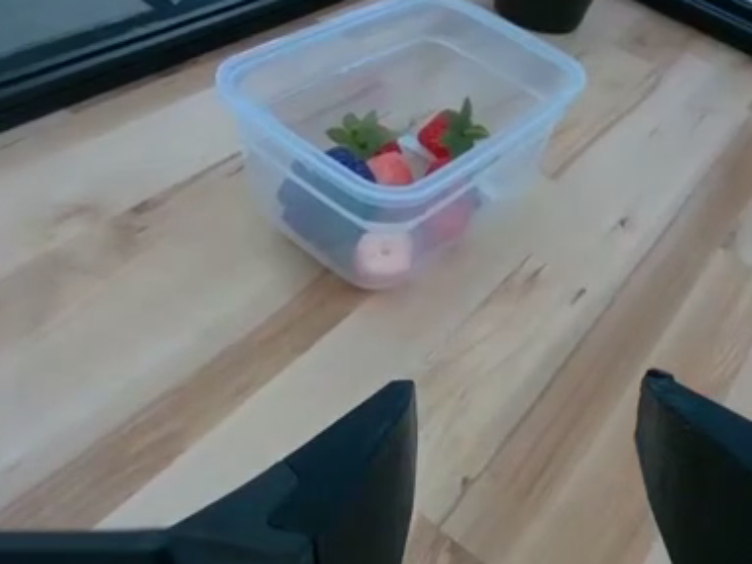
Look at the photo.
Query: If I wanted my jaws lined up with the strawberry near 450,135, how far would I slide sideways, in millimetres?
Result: left 19
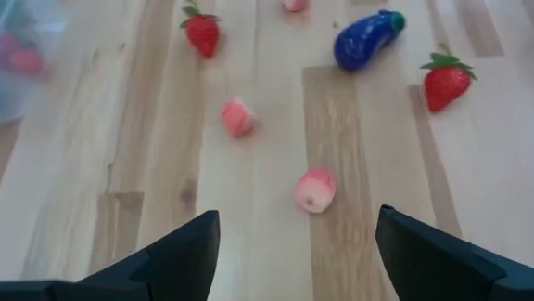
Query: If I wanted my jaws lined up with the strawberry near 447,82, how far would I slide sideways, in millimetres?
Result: right 127
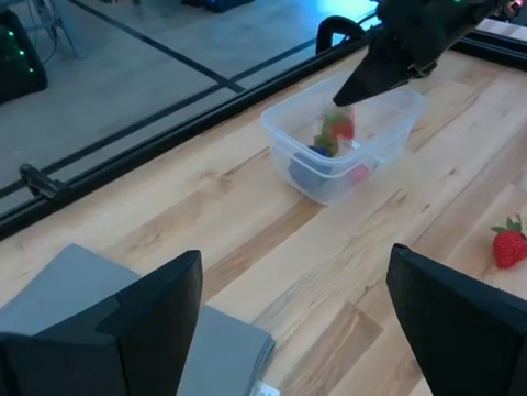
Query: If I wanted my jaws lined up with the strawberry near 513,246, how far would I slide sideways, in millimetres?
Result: right 232
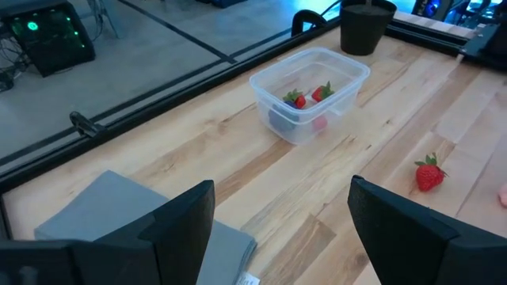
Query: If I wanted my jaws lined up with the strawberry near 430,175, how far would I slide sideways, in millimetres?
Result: right 220
